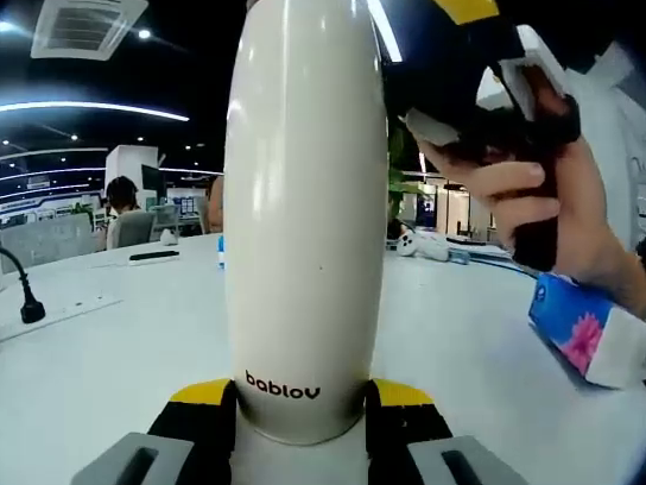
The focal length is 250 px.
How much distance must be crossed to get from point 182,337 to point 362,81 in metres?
0.21

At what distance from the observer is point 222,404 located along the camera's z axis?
0.07m

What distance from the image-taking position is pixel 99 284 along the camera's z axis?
0.967 feet

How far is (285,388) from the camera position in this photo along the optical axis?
0.252 feet

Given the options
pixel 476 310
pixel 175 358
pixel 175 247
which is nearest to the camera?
pixel 175 358

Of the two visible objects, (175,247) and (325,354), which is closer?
(325,354)

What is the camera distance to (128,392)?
0.309ft

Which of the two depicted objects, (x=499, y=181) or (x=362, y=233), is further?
(x=499, y=181)

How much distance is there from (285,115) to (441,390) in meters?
0.16

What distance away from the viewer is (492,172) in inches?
4.72

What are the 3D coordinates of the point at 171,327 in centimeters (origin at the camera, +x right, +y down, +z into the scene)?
(-13.8, 7.5, 18.9)

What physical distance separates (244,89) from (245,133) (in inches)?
0.78

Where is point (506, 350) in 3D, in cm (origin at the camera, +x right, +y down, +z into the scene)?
(15.3, 8.4, 15.2)

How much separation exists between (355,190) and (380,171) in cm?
1.6

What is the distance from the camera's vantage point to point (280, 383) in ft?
0.25

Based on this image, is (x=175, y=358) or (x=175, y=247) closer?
(x=175, y=358)

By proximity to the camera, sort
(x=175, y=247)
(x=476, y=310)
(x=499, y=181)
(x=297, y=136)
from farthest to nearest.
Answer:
(x=175, y=247) → (x=476, y=310) → (x=499, y=181) → (x=297, y=136)

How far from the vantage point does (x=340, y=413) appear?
0.08 metres

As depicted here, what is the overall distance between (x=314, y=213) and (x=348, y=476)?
0.328 ft

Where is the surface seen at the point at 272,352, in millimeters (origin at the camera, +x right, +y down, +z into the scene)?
(-17, 36, 76)

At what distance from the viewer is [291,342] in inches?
2.96

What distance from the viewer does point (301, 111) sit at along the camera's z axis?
0.07 metres
